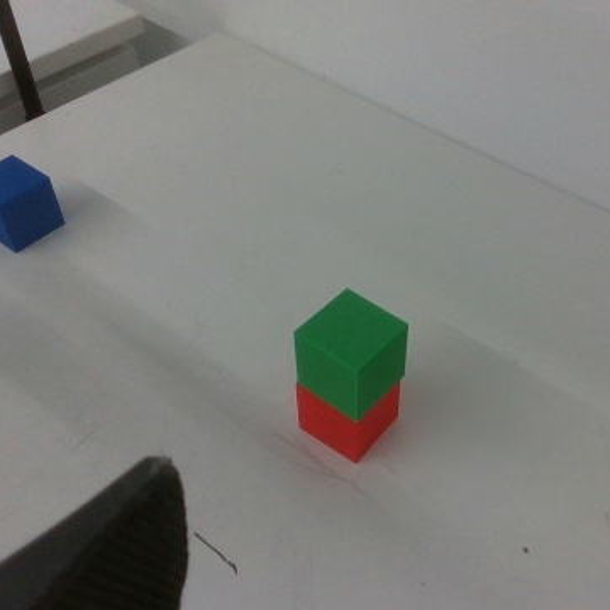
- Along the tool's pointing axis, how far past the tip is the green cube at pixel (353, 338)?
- 0.317m.
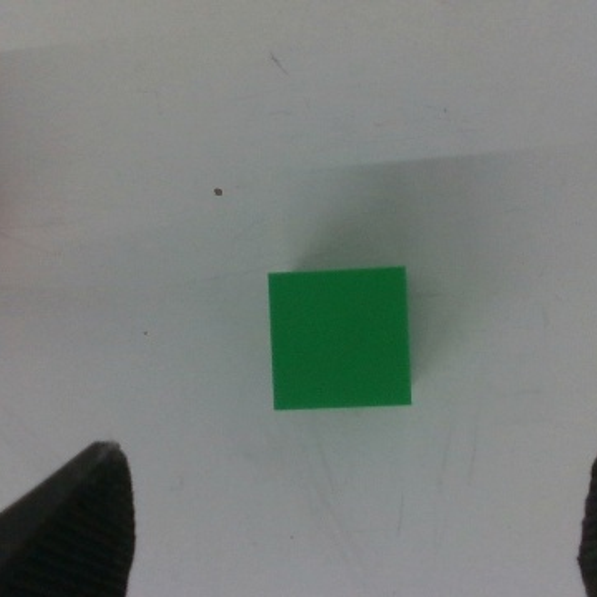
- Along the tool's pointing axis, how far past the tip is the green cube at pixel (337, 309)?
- 0.148m.
